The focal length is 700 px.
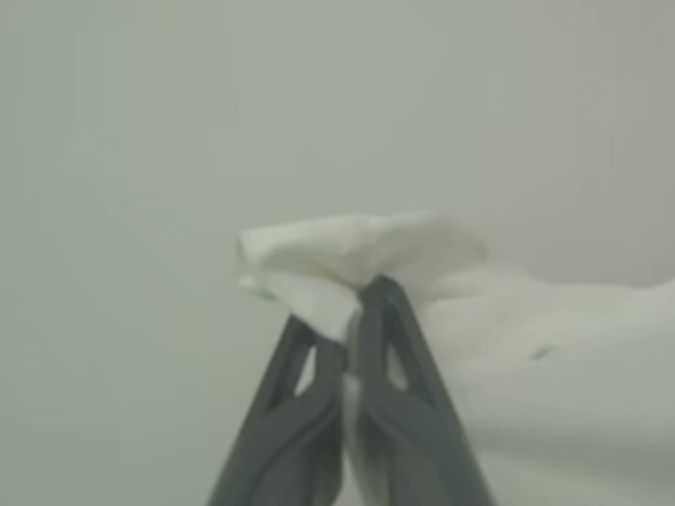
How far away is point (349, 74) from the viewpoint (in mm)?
285

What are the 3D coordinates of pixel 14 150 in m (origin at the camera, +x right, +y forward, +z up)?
(-0.148, 0.329, 0.047)

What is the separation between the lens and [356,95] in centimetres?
28.4

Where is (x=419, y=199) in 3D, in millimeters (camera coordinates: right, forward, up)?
(32, 275, 21)

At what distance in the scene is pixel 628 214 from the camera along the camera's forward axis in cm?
26.7

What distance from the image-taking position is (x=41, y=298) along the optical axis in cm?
34.0

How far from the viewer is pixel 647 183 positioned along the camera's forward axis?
10.40 inches

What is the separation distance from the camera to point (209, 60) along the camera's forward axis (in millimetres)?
313

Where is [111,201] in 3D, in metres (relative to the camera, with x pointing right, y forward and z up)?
(-0.105, 0.332, 0.024)

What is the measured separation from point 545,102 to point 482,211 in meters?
0.049

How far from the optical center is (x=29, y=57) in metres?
0.324

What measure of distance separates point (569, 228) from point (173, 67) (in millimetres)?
187

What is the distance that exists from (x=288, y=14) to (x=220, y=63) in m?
0.039

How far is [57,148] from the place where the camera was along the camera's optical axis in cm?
32.9

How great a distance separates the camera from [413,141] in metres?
0.274
